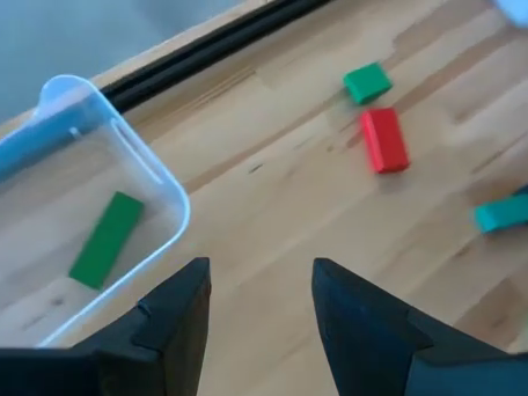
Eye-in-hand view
Which of the two, the red cube at (x=381, y=126) or the green block at (x=89, y=270), is farther from the gripper's fingertips right now? The red cube.
So in this frame, is the gripper off to the left or the right of the green cube at (x=512, y=212)? Left.
With respect to the image's vertical axis, is the green cube at (x=512, y=212) displaced down or up from the red cube at (x=381, y=126)? Down.
